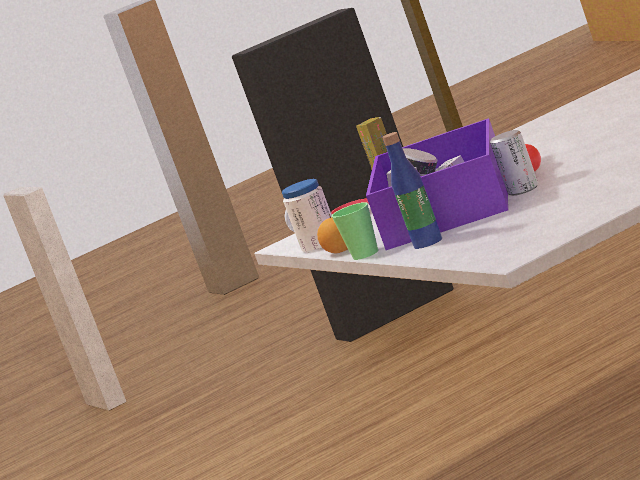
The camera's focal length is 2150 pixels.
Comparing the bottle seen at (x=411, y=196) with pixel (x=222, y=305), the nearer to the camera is the bottle seen at (x=411, y=196).
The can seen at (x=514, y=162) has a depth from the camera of 4.4 m.
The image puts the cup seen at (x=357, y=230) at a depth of 4.3 m.
